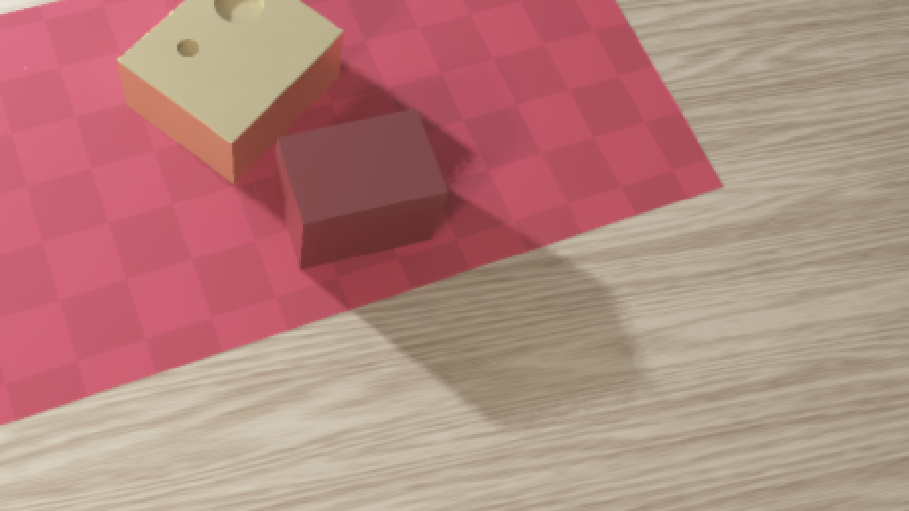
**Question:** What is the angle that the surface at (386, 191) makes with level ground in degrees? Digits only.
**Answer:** 0

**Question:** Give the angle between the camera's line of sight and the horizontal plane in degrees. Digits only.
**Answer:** 63

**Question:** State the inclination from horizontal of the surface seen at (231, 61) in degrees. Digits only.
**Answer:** 0

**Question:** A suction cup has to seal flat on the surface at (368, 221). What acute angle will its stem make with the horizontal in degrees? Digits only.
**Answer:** 0

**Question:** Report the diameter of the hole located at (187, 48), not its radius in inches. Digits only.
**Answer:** 0.4

